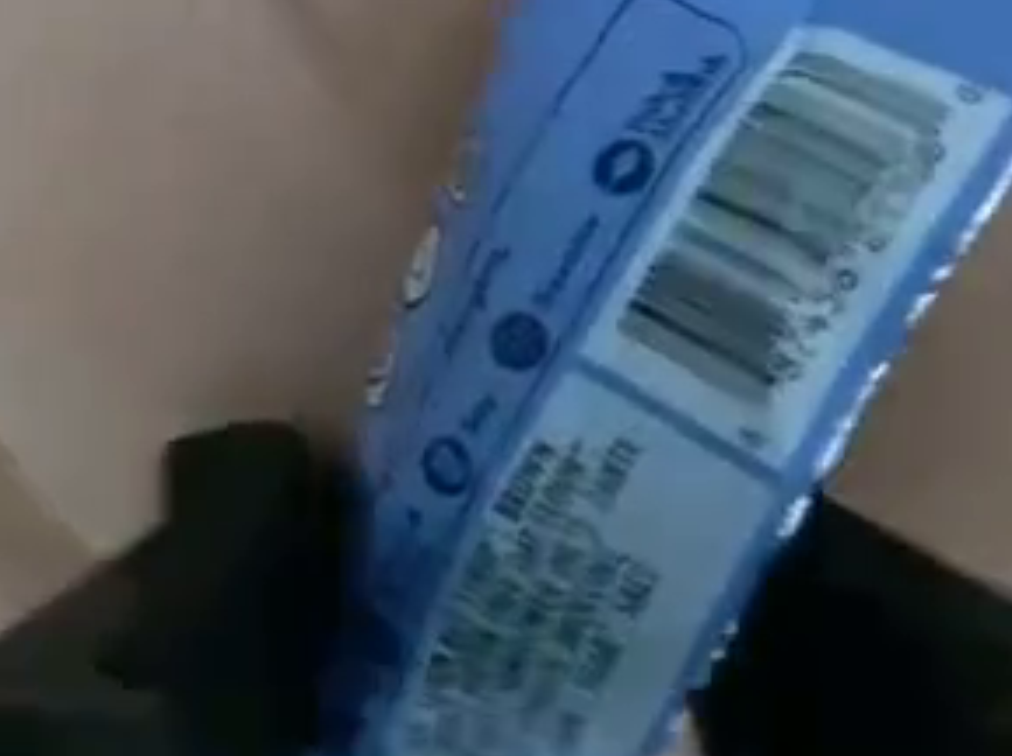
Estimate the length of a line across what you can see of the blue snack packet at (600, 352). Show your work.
True size ≈ 3.0 cm
Opposite edges: (426, 246), (817, 485)
Size in pixels = sqrt((817 - 426)^2 + (485 - 246)^2) = 458 px
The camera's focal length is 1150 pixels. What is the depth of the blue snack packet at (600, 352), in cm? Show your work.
Depth = focal length * true size / size in pixels = 1150 * 3.0 / 458 = 7.5 cm
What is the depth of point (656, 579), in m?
0.072
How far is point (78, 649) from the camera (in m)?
0.061
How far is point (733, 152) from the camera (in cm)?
6.9
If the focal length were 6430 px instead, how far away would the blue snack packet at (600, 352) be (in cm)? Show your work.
Depth = focal length * true size / size in pixels = 6430 * 3.0 / 458 = 42.1 cm
